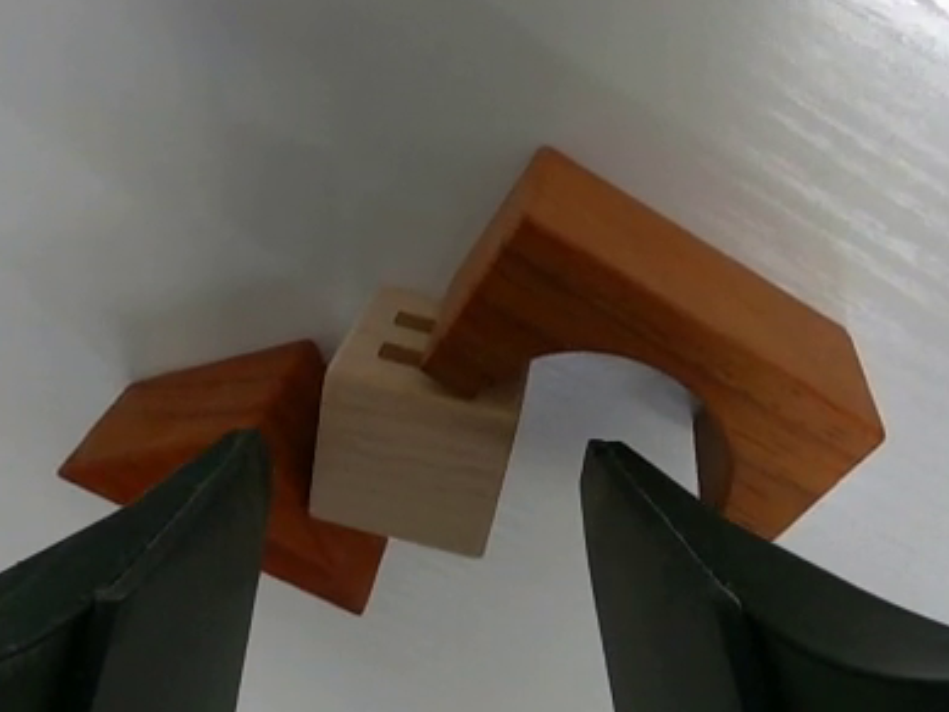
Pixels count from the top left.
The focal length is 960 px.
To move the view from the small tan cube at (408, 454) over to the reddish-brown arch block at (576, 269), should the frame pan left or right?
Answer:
right
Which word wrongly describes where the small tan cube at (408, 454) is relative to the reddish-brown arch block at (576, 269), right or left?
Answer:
right
